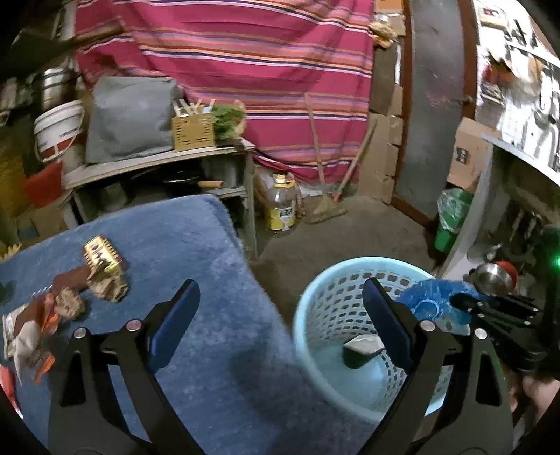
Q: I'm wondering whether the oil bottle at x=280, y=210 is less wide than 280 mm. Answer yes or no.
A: yes
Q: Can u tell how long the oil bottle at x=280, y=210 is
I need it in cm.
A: 34.1 cm
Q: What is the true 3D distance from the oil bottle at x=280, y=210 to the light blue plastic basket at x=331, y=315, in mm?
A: 831 mm
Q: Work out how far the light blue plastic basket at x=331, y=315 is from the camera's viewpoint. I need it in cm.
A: 34.3 cm
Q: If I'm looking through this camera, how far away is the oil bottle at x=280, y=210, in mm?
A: 1139 mm
